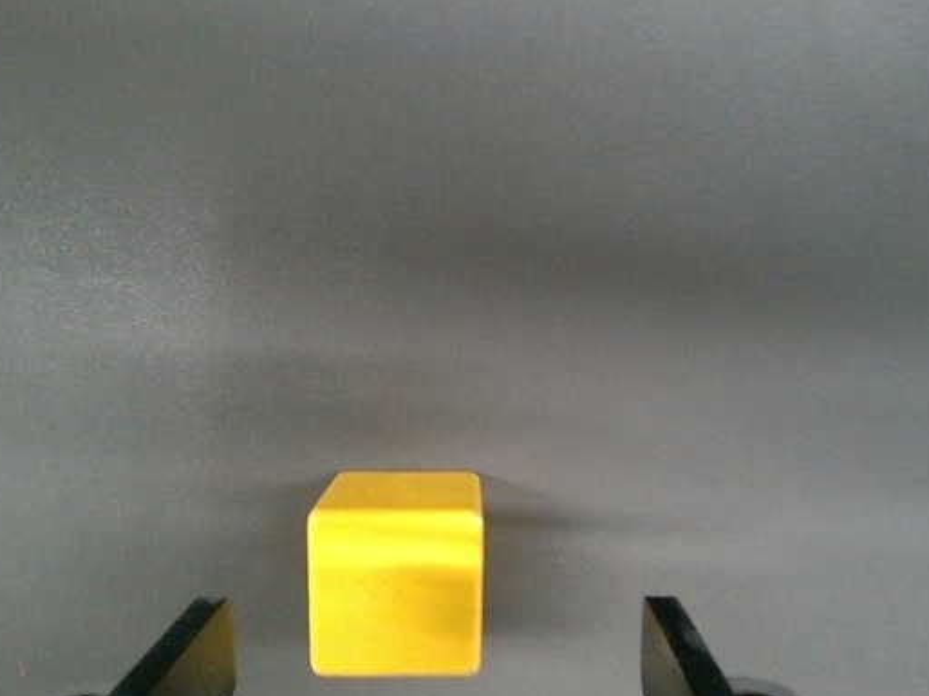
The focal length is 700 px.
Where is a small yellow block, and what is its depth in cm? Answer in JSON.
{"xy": [394, 536], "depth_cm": 19.5}
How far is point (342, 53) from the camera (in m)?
0.232
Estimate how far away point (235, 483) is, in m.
0.246
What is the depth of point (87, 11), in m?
0.229
